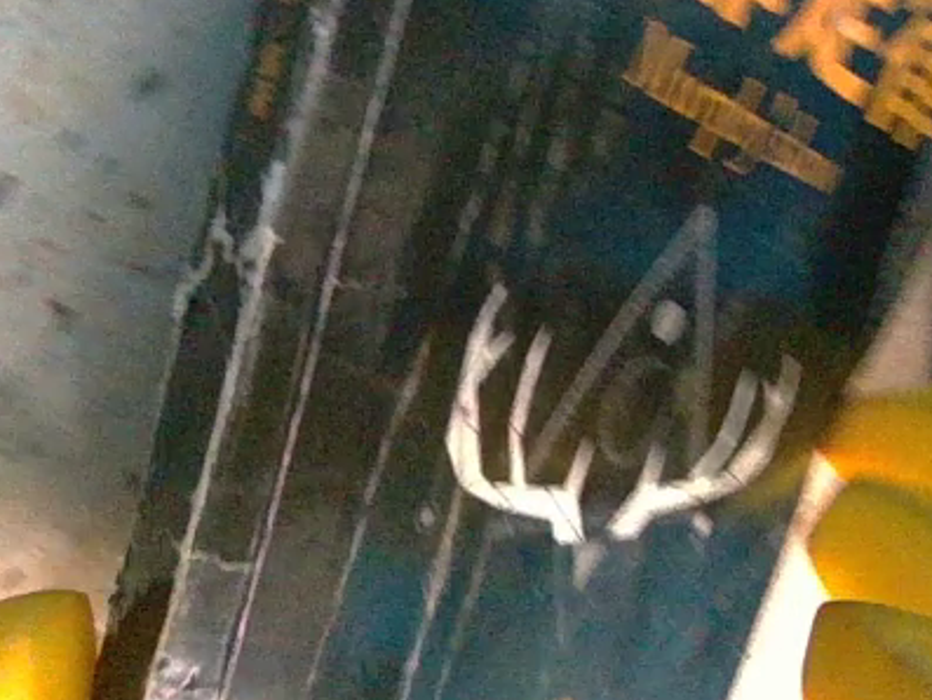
Ignoring sideways offset, the dark book at (630, 337) is ahead of the fingertips along the approach axis by 2 inches.
For the TCP to aim directly at the dark book at (630, 337), the required in-plane correction is 1 inch to the right and 0 inches up.
